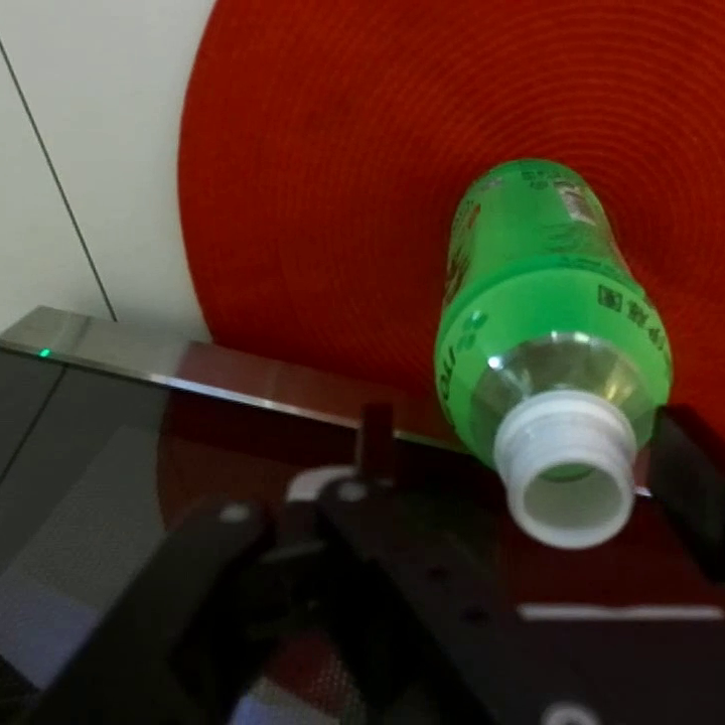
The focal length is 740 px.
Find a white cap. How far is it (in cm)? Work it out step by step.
Pixel: (565, 431)
Opposite edges: (564, 390), (564, 548)
Span in pixels = 548 - 390 = 158 px
Actual span ~ 3.7 cm
Depth = focal length * actual span / span in pixels = 740 * 3.7 / 158 = 17.3 cm
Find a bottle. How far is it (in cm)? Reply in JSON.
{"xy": [551, 358], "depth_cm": 18.6}
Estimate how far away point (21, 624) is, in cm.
21.2
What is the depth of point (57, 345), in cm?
33.4
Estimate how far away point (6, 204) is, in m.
0.368
